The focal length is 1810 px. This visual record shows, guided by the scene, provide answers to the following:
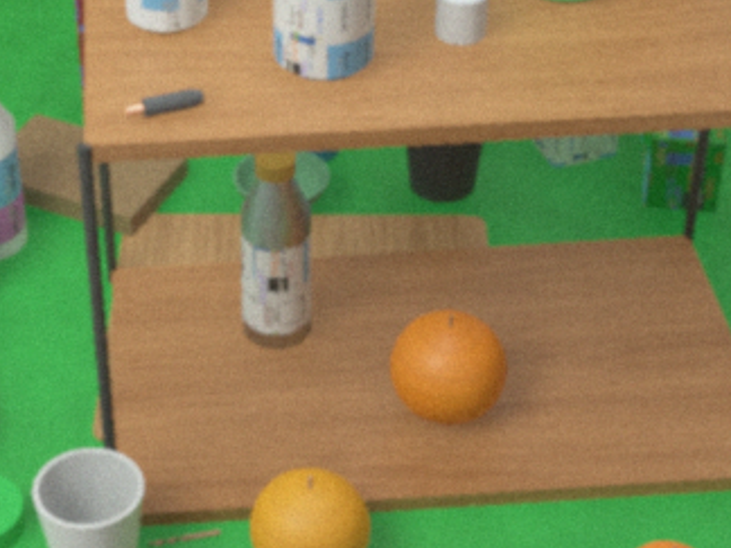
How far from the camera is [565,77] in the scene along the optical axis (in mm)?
1131

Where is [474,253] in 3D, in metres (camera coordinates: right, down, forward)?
(0.089, -0.017, 1.498)

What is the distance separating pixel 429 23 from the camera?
118.0cm

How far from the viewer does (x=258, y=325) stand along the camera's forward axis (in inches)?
54.69

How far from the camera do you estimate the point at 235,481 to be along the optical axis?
4.226ft

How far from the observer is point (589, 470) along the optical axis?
130.7 centimetres

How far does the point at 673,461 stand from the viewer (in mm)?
1317

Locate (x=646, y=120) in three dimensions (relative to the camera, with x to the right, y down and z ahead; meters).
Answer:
(0.168, -0.092, 1.103)

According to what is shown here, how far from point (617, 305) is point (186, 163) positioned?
395mm

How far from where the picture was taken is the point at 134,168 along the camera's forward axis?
1564 mm

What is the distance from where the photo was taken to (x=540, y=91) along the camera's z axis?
1.119 metres

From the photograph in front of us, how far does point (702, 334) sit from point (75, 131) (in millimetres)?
574

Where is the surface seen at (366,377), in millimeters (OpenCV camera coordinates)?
(1, 78, 1377)

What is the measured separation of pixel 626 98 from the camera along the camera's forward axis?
1115 millimetres

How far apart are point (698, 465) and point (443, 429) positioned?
0.591ft
